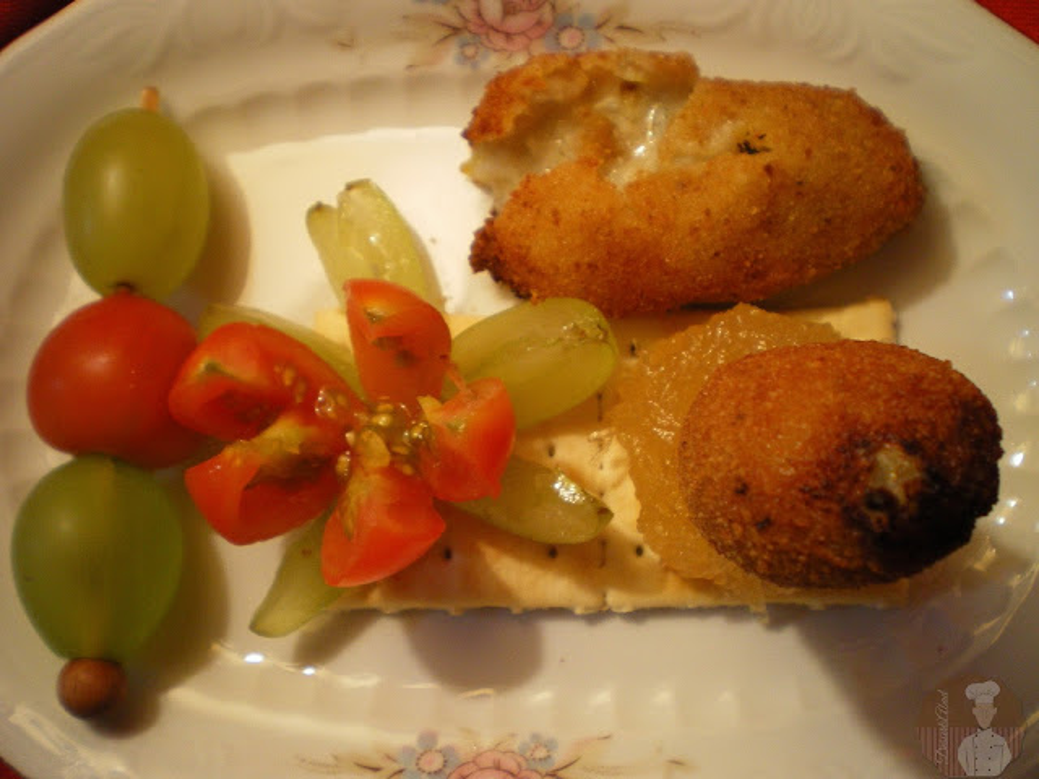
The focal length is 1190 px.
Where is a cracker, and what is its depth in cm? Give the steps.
Location: (620, 547)
Endpoints: (338, 601), (893, 338)
Apparent span = √((893 − 338)² + (601 − 338)²) = 614 px
Real span ≈ 7.6 cm
Depth = focal length × real span ÷ apparent span = 1190 × 7.6 ÷ 614 = 14.7 cm
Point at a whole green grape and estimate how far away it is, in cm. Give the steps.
Location: (96, 557)
Endpoints: (93, 656), (101, 456)
Apparent span = √((101 − 93)² + (656 − 456)²) = 200 px
Real span ≈ 2.3 cm
Depth = focal length × real span ÷ apparent span = 1190 × 2.3 ÷ 200 = 13.7 cm
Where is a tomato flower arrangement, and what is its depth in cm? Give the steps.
Location: (344, 435)
Endpoints: (172, 413), (513, 435)
Apparent span = √((513 − 172)² + (435 − 413)²) = 342 px
Real span ≈ 3.8 cm
Depth = focal length × real span ÷ apparent span = 1190 × 3.8 ÷ 342 = 13.2 cm
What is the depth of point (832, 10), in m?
0.162
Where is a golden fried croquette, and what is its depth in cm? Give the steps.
Location: (677, 180)
Endpoints: (466, 171), (921, 190)
Apparent span = √((921 − 466)² + (190 − 171)²) = 455 px
Real span ≈ 5.7 cm
Depth = focal length × real span ÷ apparent span = 1190 × 5.7 ÷ 455 = 14.9 cm
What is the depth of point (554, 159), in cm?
15.3
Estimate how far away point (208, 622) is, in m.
0.153
